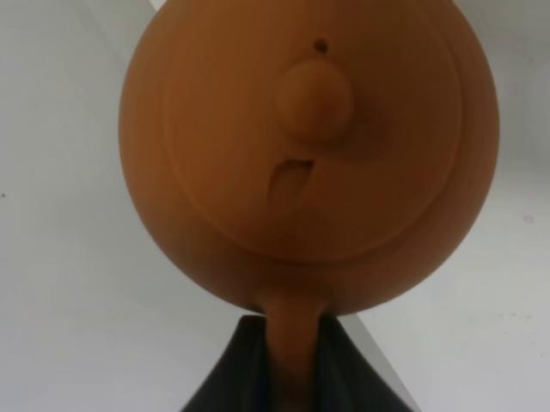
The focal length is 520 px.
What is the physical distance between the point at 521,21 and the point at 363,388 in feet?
0.455

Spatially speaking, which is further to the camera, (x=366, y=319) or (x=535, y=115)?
(x=366, y=319)

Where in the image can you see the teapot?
(310, 146)

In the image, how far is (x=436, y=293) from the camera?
279 millimetres

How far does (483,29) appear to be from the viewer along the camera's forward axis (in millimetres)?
180

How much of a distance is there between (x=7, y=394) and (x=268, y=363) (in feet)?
1.009

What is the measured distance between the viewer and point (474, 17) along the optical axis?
0.590 ft

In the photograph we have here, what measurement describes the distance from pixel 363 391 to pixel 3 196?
27.8cm

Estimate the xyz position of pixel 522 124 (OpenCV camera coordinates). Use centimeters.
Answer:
(8.8, -3.0, 19.1)

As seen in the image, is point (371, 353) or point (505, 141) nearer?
point (505, 141)

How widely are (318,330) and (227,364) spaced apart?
21 millimetres

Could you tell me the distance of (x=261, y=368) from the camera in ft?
0.321

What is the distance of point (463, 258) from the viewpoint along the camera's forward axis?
249 millimetres

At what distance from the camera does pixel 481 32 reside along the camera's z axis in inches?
7.15

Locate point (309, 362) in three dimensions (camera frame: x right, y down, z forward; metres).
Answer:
(0.006, 0.030, 0.102)

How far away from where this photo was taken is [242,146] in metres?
0.100

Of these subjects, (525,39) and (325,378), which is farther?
(525,39)

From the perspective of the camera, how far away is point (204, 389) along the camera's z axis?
0.290 ft
